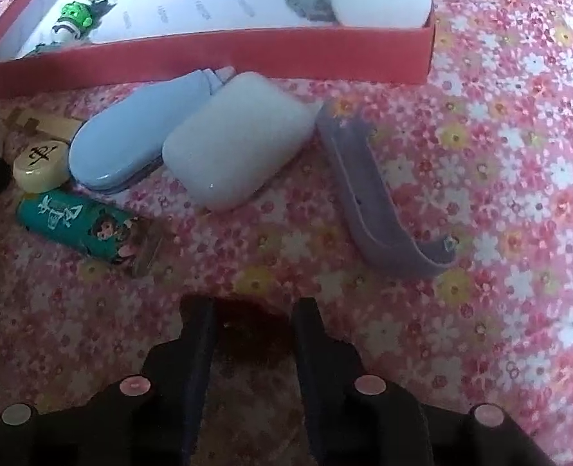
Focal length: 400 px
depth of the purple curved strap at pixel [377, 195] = 13.6 cm
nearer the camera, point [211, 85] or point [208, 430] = point [208, 430]
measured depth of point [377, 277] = 13.0 cm
